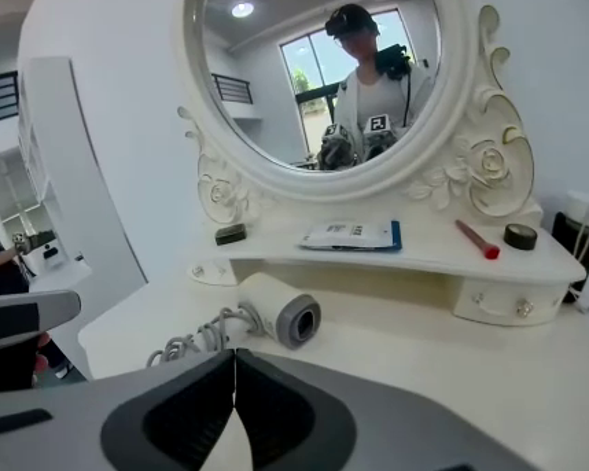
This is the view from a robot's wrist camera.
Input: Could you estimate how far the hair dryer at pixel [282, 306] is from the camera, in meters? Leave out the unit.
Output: 0.244
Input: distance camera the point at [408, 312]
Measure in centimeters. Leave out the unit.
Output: 29.1
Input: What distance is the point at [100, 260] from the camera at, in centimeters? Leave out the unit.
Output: 71.0
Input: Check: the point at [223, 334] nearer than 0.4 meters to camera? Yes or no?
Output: Yes.
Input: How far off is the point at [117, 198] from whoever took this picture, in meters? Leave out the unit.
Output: 0.733
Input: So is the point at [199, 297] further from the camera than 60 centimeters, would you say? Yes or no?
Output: No.
